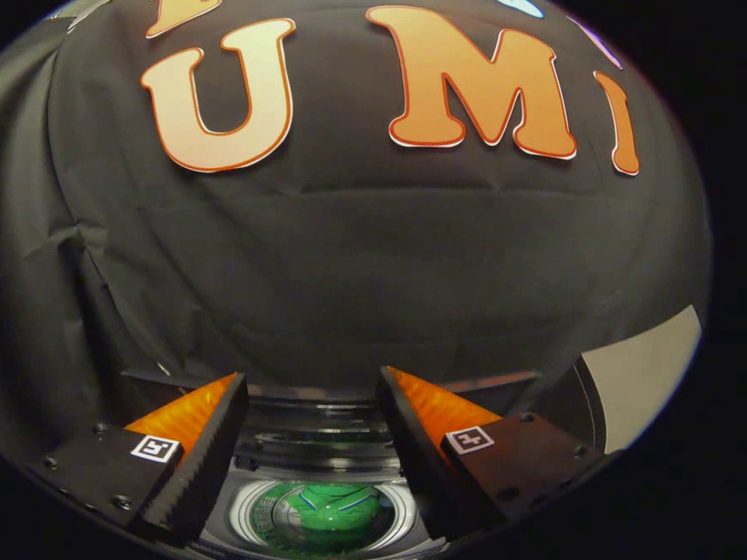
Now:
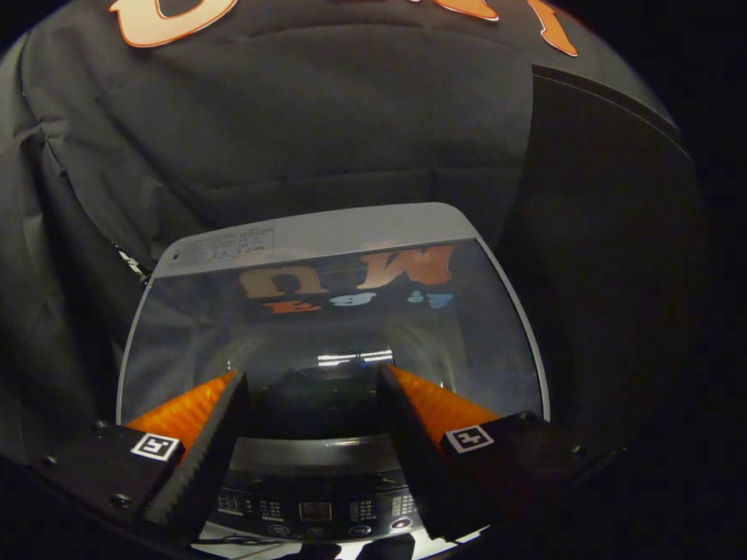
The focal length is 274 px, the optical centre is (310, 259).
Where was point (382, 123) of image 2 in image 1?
[424, 303]
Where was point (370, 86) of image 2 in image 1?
[421, 267]
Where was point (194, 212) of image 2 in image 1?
[235, 344]
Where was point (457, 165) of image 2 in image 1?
[487, 334]
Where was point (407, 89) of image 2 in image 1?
[458, 270]
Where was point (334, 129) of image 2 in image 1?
[377, 306]
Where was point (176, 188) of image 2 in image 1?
[216, 321]
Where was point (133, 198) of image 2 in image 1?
[172, 317]
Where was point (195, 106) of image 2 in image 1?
[241, 258]
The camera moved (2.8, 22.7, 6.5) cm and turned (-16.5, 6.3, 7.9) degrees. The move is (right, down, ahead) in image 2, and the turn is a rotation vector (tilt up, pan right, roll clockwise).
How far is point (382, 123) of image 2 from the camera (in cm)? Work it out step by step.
Match in image 1: (424, 303)
Lens distortion: too large to triangulate
Depth by eye ≈ 45.6 cm
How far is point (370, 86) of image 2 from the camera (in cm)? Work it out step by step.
Match in image 1: (421, 267)
Lens distortion: too large to triangulate
Depth by eye ≈ 39.7 cm
